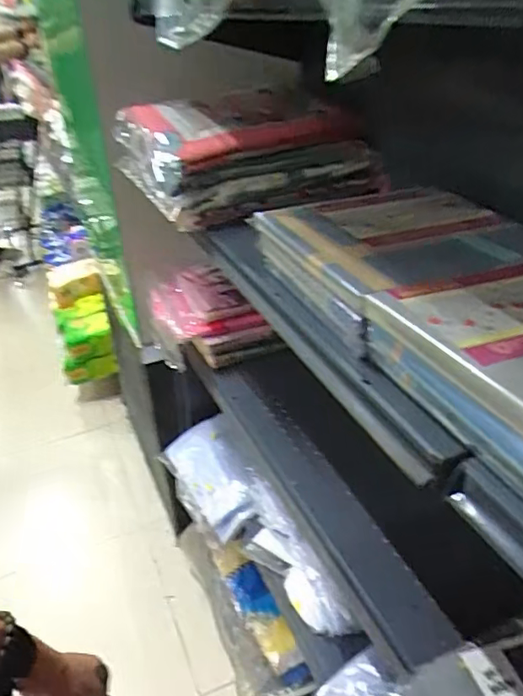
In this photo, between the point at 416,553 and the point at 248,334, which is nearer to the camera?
the point at 416,553

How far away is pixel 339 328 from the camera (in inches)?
23.69

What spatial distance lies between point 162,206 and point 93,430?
74.87 inches

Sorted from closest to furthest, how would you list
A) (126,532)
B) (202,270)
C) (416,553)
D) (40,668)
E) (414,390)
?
(414,390), (40,668), (416,553), (202,270), (126,532)

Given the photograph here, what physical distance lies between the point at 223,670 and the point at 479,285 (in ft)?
4.43

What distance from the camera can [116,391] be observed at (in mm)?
2565

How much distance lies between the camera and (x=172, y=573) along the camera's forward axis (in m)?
1.80

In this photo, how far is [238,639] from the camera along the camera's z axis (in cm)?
143.5

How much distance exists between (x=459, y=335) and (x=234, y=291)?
0.81 metres

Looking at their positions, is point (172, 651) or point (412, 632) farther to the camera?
point (172, 651)

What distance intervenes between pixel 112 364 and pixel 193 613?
1.26 meters

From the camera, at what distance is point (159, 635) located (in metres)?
1.67

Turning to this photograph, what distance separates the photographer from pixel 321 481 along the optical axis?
0.89m

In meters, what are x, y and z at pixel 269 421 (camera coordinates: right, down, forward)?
(0.015, 0.140, 1.054)

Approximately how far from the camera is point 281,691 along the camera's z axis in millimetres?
1287

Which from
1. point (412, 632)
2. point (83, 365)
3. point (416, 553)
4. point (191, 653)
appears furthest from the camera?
point (83, 365)

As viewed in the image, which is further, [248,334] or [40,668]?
[248,334]

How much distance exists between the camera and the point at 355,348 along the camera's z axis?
1.890ft

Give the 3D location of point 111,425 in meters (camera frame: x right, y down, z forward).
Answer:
(-0.696, 0.359, 2.577)

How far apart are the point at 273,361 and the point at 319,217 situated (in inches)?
19.32

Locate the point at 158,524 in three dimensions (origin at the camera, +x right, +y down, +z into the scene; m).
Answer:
(-0.365, 0.623, 1.954)

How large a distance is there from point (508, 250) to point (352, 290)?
20.7cm

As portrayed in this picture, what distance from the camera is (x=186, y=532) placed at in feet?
5.79
